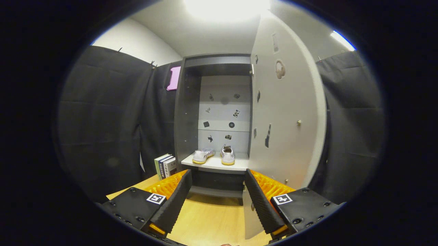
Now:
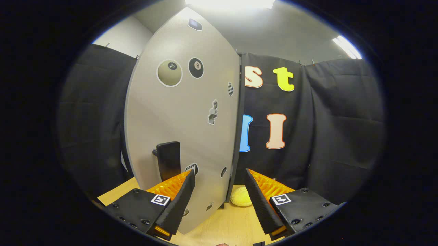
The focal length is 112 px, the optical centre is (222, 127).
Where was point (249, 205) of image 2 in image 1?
hidden
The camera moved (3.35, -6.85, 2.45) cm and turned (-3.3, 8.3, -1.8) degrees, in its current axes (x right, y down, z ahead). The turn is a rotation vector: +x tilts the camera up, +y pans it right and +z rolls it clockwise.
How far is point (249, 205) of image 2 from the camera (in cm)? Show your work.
Same point in image 1: hidden, so can't triangulate
Estimated depth ≈ 52.6 cm
